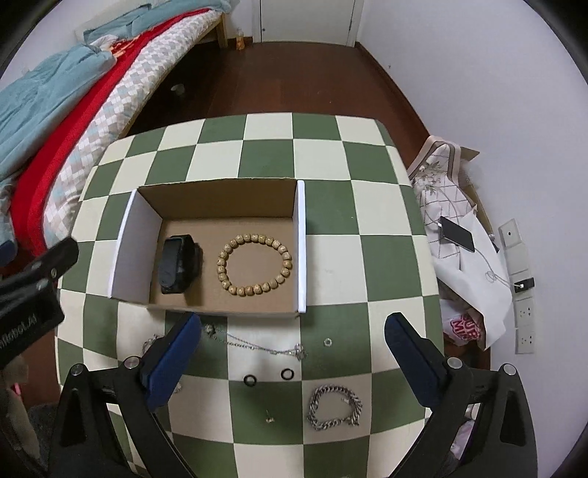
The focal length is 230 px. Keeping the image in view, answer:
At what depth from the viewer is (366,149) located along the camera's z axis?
0.320 meters

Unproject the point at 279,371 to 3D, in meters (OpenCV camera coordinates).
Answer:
(-0.013, 0.126, 0.211)

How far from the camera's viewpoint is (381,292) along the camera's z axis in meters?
0.244

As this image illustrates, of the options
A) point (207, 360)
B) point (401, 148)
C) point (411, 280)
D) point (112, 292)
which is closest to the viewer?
point (112, 292)

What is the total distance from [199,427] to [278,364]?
125 mm

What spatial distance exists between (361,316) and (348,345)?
0.035 m

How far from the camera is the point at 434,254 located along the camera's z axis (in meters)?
0.567

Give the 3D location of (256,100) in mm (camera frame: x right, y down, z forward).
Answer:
(-197, -812, 1027)

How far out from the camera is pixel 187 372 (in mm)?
203

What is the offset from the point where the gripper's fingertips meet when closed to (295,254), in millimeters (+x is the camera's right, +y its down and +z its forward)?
(2, -32, 79)

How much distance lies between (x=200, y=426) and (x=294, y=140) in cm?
40.4

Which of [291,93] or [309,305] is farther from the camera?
[291,93]

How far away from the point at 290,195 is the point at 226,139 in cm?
17.8

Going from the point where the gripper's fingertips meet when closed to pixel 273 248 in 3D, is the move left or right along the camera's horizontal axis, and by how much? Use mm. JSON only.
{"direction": "left", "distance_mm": 23}

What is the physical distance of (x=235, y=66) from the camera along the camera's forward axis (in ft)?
3.941

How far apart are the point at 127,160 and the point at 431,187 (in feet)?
2.604

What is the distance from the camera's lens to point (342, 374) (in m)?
0.212

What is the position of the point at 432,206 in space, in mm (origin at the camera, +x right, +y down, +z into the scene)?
(416, -130, 574)

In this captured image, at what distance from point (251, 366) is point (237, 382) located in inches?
0.97

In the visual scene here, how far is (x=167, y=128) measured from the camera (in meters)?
0.328

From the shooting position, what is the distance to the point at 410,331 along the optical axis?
85 millimetres

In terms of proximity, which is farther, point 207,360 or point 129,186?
point 129,186

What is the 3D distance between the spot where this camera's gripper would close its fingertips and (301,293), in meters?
0.040

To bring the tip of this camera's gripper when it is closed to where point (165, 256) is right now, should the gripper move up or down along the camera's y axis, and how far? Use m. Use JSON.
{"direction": "up", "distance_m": 0.031}

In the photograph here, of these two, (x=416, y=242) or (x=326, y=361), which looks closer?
(x=326, y=361)

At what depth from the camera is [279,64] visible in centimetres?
121.3

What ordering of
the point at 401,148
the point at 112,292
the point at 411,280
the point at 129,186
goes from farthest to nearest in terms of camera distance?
the point at 401,148 > the point at 129,186 > the point at 411,280 > the point at 112,292
